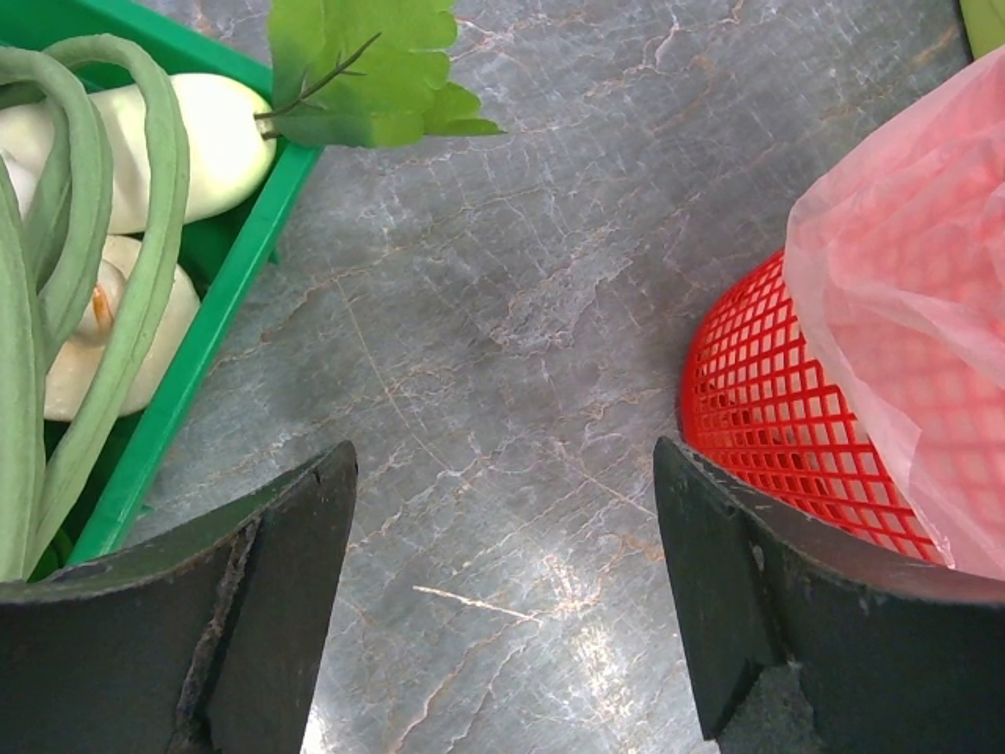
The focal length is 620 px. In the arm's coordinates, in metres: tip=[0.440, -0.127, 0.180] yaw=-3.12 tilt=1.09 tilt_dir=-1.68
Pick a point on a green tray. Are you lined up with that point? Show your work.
Green tray: pixel (231, 255)
Going straight down, the gripper lands at: (426, 484)
Offset right in the image ≈ -0.085 m
Offset up in the image ≈ 0.086 m
Image right, in the arm's axes = (cos(yaw), sin(yaw)) = (cos(-3.12), sin(-3.12)) = (-1.000, -0.022)
Image up, in the arm's axes = (-sin(yaw), cos(yaw)) = (0.022, -1.000)
Move = offset right * image right + offset up * image up = -0.085 * (-1.000, -0.022) + 0.086 * (0.022, -1.000) = (0.087, -0.084) m
New position = tip + move = (0.440, -0.127) + (0.087, -0.084) = (0.527, -0.211) m
Distance to move = sqrt(0.087^2 + (-0.084)^2) = 0.121 m
Lined up (within 0.02 m)? 0.121 >= 0.02, so no
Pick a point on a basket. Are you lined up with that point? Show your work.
Basket: pixel (762, 412)
Going straight down, the gripper lands at: (426, 484)
Offset right in the image ≈ 0.134 m
Offset up in the image ≈ 0.028 m
Image right, in the arm's axes = (cos(yaw), sin(yaw)) = (cos(-3.12), sin(-3.12)) = (-1.000, -0.022)
Image up, in the arm's axes = (-sin(yaw), cos(yaw)) = (0.022, -1.000)
Move = offset right * image right + offset up * image up = 0.134 * (-1.000, -0.022) + 0.028 * (0.022, -1.000) = (-0.133, -0.031) m
New position = tip + move = (0.440, -0.127) + (-0.133, -0.031) = (0.307, -0.158) m
Distance to move = sqrt((-0.133)^2 + (-0.031)^2) = 0.137 m
Lined up (within 0.02 m)? 0.137 >= 0.02, so no
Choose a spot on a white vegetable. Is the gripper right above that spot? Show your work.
White vegetable: pixel (231, 156)
Going straight down, the gripper lands at: (426, 484)
Offset right in the image ≈ -0.087 m
Offset up in the image ≈ 0.123 m
Image right, in the arm's axes = (cos(yaw), sin(yaw)) = (cos(-3.12), sin(-3.12)) = (-1.000, -0.022)
Image up, in the arm's axes = (-sin(yaw), cos(yaw)) = (0.022, -1.000)
Move = offset right * image right + offset up * image up = -0.087 * (-1.000, -0.022) + 0.123 * (0.022, -1.000) = (0.090, -0.121) m
New position = tip + move = (0.440, -0.127) + (0.090, -0.121) = (0.530, -0.248) m
Distance to move = sqrt(0.090^2 + (-0.121)^2) = 0.151 m
Lined up (within 0.02 m)? 0.151 >= 0.02, so no
